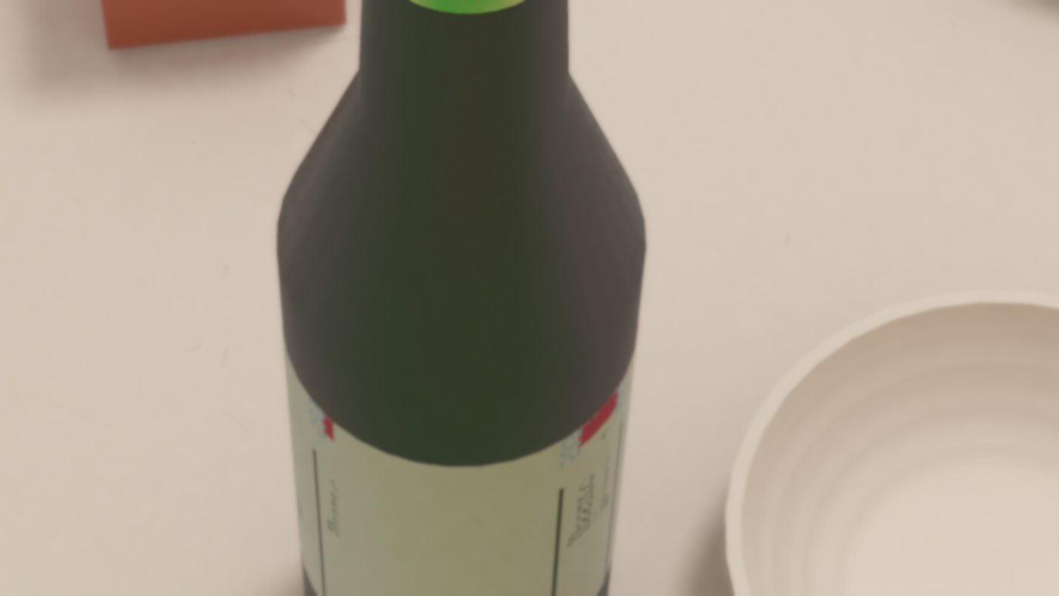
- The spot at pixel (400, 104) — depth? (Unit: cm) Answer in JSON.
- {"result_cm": 41.7}
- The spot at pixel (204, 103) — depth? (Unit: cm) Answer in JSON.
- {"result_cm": 65.1}
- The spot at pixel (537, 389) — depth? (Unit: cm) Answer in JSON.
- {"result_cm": 45.5}
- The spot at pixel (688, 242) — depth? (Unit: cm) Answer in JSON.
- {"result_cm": 63.4}
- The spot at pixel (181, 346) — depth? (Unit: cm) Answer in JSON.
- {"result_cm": 61.6}
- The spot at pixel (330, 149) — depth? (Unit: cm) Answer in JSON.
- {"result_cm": 44.3}
